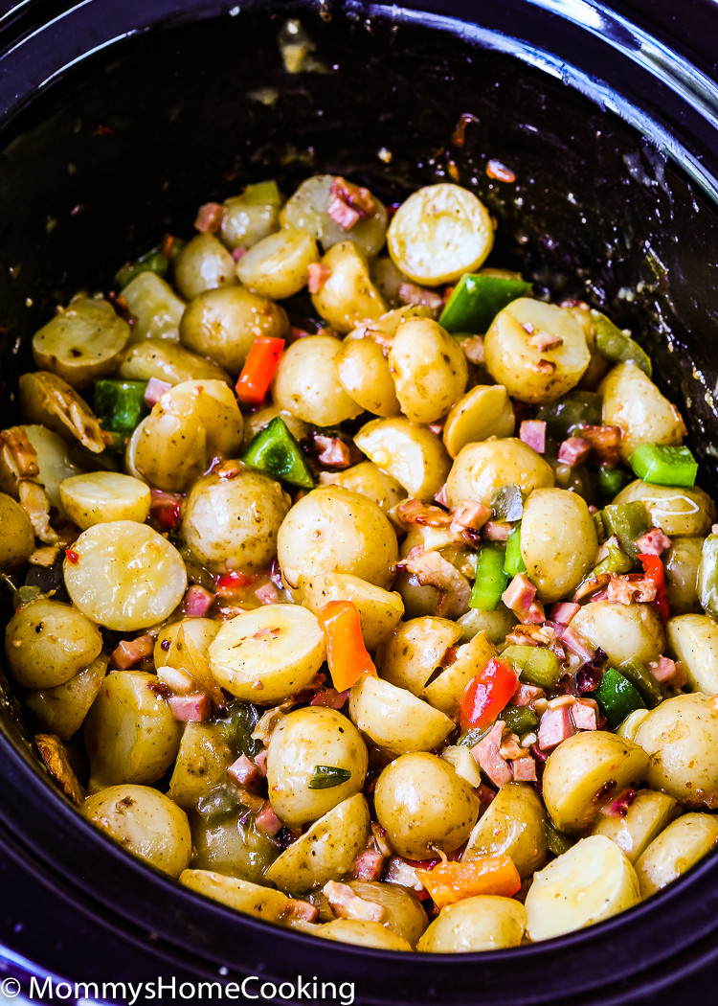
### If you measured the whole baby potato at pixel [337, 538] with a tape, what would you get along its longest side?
approx. 1.4 inches

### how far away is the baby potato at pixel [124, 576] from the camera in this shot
approx. 16.1 inches

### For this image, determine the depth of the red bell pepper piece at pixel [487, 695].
approx. 15.3 inches

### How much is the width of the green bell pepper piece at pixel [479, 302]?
approx. 0.8 inches

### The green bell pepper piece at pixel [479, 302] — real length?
approx. 1.3 inches

